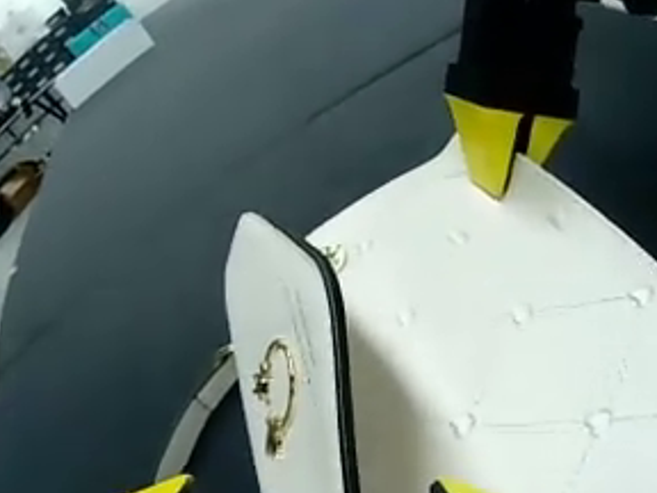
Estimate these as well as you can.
Q1. what's the real distance the surface at column 208, row 478 to the surface at column 256, row 128
Spell it out.
A1. thirteen inches

Q2. Please report the distance between the lens and the surface at column 393, row 151. Spell it out.
A2. thirteen inches

Q3. Looking at this photo, would you say the surface at column 256, row 128 is nearer to the camera than the surface at column 83, row 183?
A3. yes

